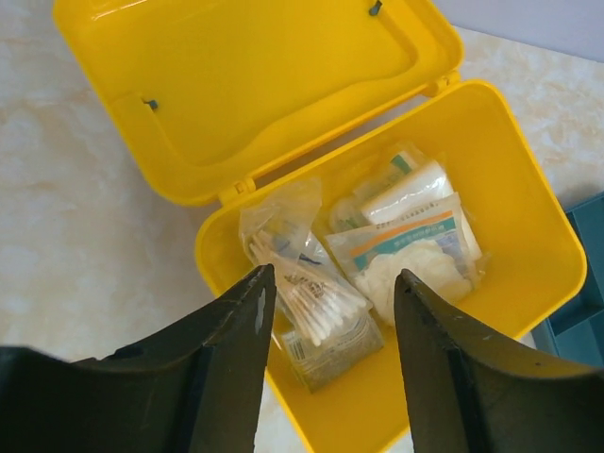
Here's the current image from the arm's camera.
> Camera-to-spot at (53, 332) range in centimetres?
30.0 centimeters
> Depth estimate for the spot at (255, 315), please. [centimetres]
11.4 centimeters
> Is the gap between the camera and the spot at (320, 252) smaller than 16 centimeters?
no
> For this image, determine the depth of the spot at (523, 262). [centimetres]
30.3 centimeters
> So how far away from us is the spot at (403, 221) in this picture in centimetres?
28.8 centimeters
